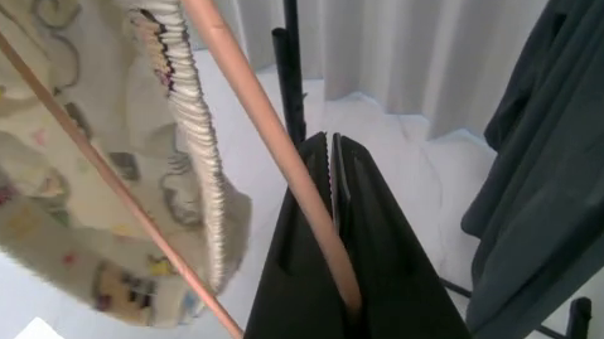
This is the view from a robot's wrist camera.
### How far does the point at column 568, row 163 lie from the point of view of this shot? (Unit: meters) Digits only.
0.457

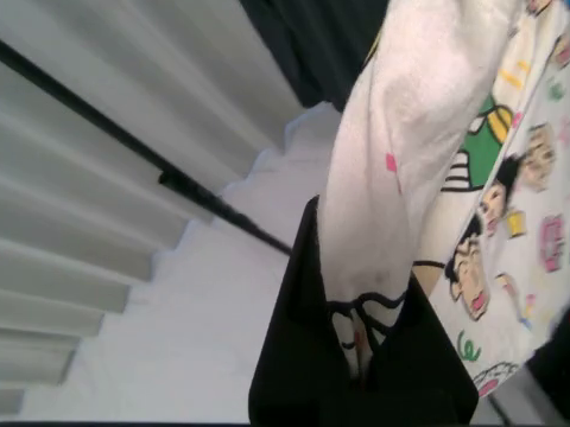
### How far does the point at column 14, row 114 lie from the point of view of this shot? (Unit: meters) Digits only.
1.053

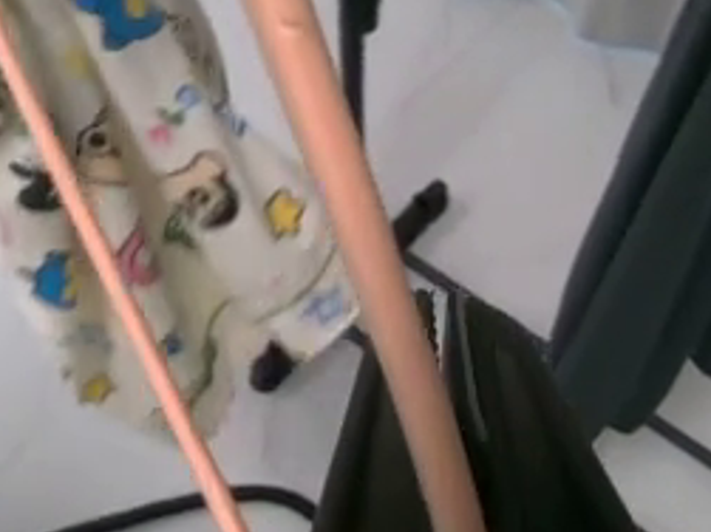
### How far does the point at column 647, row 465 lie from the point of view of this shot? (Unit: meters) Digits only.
1.145

